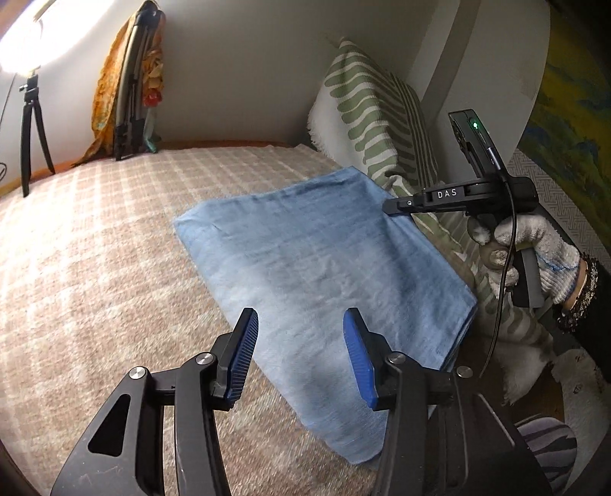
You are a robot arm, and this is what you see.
Input: Length of the straight line joining the spot at pixel x=254, y=231 and the folded pants at x=325, y=268? Use inches. A rough figure will do. Return JSON.
Output: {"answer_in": 3}
Input: If you measured from the camera, would the spot at pixel x=240, y=347 or the folded pants at x=325, y=268 be closer? Return JSON.
Output: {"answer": "spot at pixel x=240, y=347"}
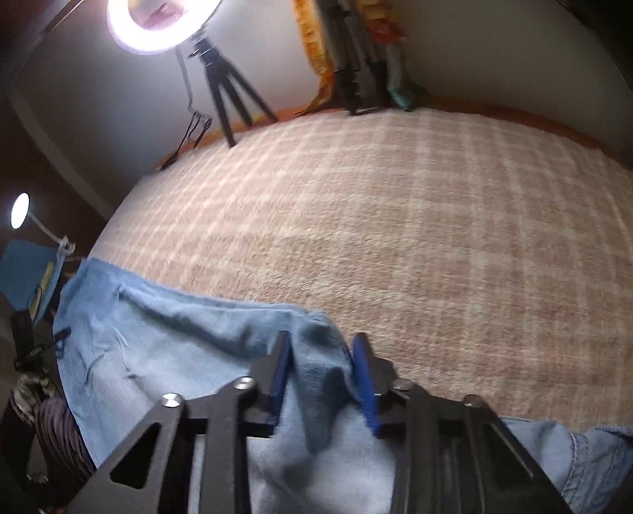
Input: Length of the straight line joining the spot at pixel x=440, y=423 and the spot at pixel x=413, y=119? Use inches. A rough figure will do. Return JSON.
Output: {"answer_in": 14}
Input: If you measured from the camera, would the spot at pixel x=371, y=370 or the spot at pixel x=440, y=423 be closer? Return JSON.
Output: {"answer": "spot at pixel x=440, y=423"}
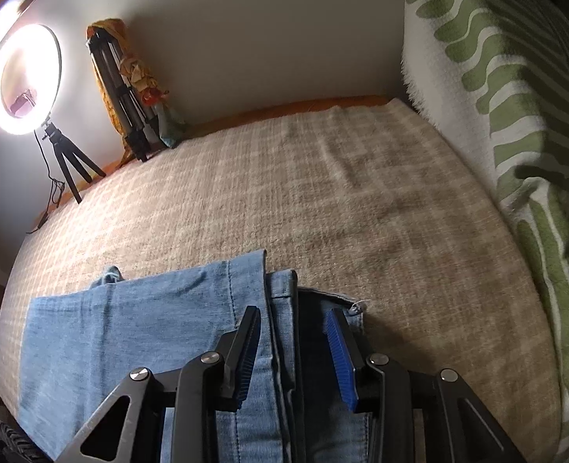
Input: Length of the straight line joining the bed cover at x=288, y=182 and the pants at x=131, y=330? Use inches. A rough figure will do. Return JSON.
Output: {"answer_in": 9}
Input: If you measured from the camera, would the pants at x=131, y=330 or the folded tripod at x=120, y=95 be closer? Return JSON.
Output: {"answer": "pants"}
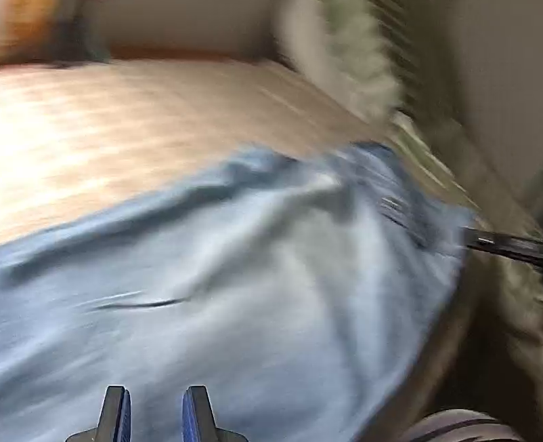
Input: Length of the straight line joining the pants at x=97, y=330 and the spot at pixel x=396, y=196? Use inches. A rough figure will do. Return JSON.
Output: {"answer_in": 15}
Input: If you measured from the camera, would the pants at x=97, y=330 or the spot at pixel x=338, y=139 be closer? Return JSON.
Output: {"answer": "pants at x=97, y=330"}
